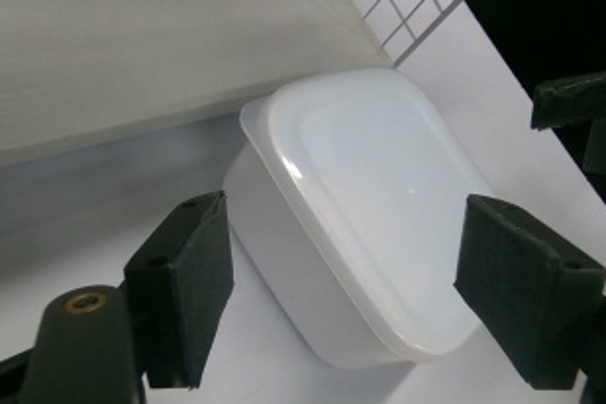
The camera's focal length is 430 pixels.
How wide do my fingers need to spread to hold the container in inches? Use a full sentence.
The span of the container from edge to edge is 4.7 in.
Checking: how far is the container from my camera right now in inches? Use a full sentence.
The distance between the lens and the container is 6.5 in.
